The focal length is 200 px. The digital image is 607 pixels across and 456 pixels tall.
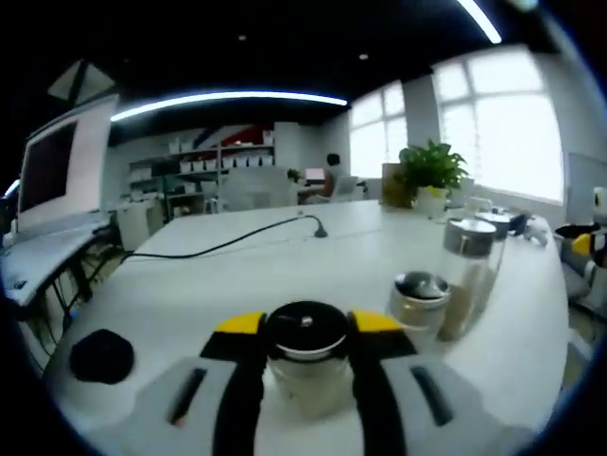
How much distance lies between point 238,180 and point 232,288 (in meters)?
1.25

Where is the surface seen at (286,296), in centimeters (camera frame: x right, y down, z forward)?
(-2.4, 9.6, 26.5)

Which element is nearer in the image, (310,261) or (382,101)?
(310,261)

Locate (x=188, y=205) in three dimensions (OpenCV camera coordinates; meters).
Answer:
(-2.977, -0.564, 4.488)

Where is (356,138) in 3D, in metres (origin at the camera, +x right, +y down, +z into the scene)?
(1.184, -2.009, 4.002)

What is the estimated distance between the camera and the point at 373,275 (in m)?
0.31

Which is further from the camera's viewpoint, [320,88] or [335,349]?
[320,88]

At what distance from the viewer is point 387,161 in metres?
3.25

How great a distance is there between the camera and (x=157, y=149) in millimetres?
3789

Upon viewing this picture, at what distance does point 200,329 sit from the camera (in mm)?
188

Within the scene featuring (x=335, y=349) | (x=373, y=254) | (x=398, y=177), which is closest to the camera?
(x=335, y=349)

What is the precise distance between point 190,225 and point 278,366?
77.4 cm

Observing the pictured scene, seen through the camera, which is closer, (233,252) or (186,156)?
(233,252)

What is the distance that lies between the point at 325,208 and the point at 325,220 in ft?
1.00

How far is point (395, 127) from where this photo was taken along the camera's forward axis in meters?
2.86

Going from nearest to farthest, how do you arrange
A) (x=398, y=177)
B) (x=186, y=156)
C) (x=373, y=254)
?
(x=373, y=254)
(x=398, y=177)
(x=186, y=156)

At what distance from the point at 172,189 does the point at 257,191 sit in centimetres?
281.3

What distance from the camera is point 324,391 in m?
0.09

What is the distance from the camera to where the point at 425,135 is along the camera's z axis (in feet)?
7.46

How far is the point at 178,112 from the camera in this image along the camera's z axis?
3697 millimetres

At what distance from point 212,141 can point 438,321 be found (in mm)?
5544

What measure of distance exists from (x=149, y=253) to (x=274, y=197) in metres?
1.09

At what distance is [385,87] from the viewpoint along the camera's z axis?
109.31 inches
